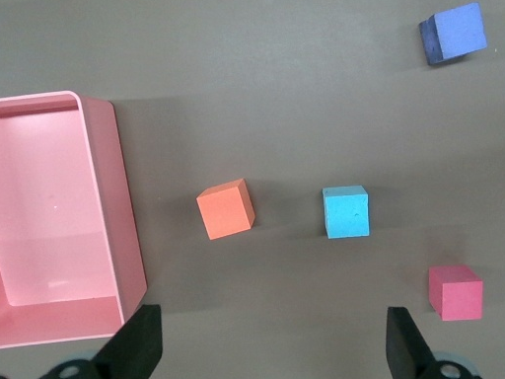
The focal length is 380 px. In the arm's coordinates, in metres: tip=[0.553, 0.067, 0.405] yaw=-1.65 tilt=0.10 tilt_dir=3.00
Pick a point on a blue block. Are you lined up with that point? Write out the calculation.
Blue block: pixel (453, 34)
Going straight down, the gripper lands at: (294, 161)
Gap right in the image: about 0.206 m
Gap up in the image: about 0.170 m
Image right, in the arm's axes = (cos(yaw), sin(yaw)) = (cos(-1.65), sin(-1.65)) = (-0.079, -0.997)
Image up, in the arm's axes = (-sin(yaw), cos(yaw)) = (0.997, -0.079)
Move = gap right * image right + gap up * image up = 0.206 * (-0.079, -0.997) + 0.170 * (0.997, -0.079) = (0.153, -0.219) m
Target = tip + move = (0.553, 0.067) + (0.153, -0.219) = (0.706, -0.152) m
Distance to move = sqrt(0.153^2 + (-0.219)^2) = 0.267 m
Lined up (within 0.02 m)? 0.267 >= 0.02, so no
